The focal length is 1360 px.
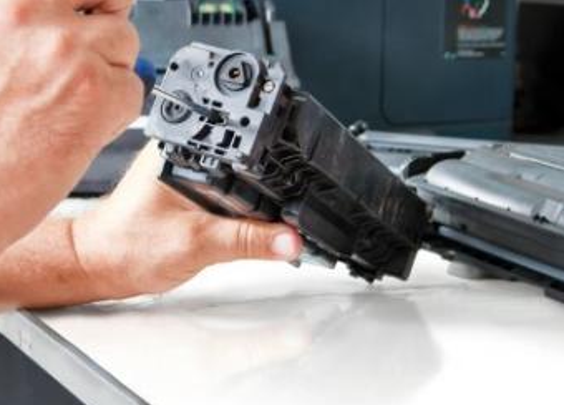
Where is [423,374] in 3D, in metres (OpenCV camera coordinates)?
(0.09, 0.11, 0.86)

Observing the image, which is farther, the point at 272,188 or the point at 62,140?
the point at 272,188

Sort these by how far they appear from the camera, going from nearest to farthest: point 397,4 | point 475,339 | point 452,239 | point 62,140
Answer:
1. point 62,140
2. point 475,339
3. point 452,239
4. point 397,4

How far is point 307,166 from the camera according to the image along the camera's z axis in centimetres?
94

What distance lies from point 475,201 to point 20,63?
44 cm

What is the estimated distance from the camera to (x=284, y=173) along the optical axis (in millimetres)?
931

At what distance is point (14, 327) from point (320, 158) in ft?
0.90

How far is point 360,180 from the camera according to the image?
997 mm

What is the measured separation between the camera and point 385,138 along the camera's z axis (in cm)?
125

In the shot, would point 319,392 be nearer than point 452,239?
Yes

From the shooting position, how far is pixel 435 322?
0.98m

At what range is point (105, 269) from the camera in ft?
3.32

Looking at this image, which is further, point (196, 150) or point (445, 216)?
point (445, 216)

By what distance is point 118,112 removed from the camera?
2.60 feet

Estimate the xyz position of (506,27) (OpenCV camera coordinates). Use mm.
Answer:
(298, -232, 1803)

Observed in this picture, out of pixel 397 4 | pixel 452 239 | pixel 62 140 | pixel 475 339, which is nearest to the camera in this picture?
pixel 62 140

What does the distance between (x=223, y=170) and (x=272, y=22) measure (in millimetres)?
710

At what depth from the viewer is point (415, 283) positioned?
1.10 meters

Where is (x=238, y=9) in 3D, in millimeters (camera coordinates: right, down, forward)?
(-51, -225, 1578)

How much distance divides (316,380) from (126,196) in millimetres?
258

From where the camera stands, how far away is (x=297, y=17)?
5.41ft

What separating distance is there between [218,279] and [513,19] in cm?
84

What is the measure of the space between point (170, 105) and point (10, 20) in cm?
17
